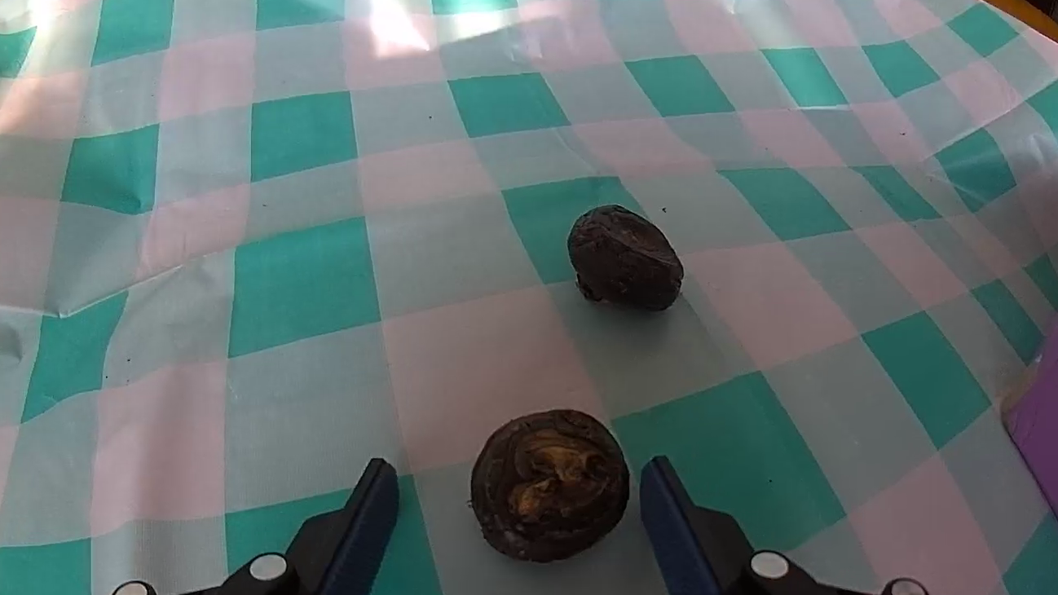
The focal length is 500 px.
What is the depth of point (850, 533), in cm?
11.6
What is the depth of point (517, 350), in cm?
15.7
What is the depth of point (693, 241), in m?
0.193
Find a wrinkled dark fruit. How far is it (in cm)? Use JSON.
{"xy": [548, 483], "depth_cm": 10.5}
